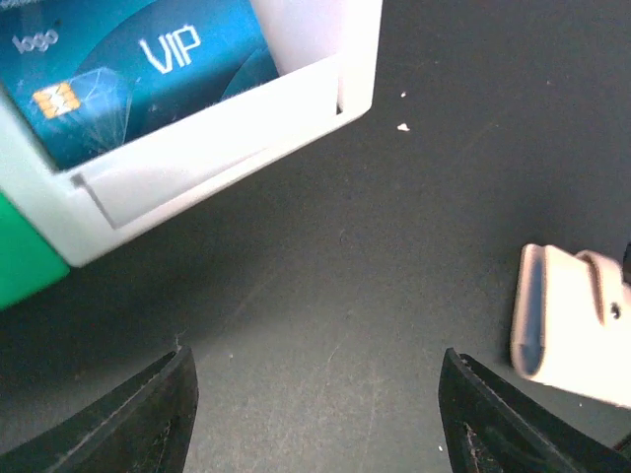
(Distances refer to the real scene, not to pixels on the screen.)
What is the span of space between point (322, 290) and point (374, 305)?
2.8 cm

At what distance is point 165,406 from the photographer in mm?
81

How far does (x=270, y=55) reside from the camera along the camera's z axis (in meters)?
0.159

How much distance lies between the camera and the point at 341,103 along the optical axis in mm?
146

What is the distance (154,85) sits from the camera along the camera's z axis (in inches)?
5.48

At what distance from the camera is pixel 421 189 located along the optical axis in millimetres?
200

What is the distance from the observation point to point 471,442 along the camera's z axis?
8.1 centimetres

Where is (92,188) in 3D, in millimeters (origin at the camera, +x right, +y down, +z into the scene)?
(-61, -14, 104)

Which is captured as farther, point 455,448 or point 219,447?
point 219,447

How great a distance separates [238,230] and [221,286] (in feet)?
0.079

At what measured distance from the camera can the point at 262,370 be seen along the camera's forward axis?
0.528 ft

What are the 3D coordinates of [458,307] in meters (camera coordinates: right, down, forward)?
(0.075, 0.036, 0.203)

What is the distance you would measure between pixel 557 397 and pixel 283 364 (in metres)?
0.172

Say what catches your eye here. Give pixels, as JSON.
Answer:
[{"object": "pale card holder", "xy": [572, 325]}]

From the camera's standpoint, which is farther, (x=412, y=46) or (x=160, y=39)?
(x=412, y=46)

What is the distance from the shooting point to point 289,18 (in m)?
0.144

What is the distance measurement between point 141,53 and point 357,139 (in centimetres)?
9.9

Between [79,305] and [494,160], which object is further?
[494,160]
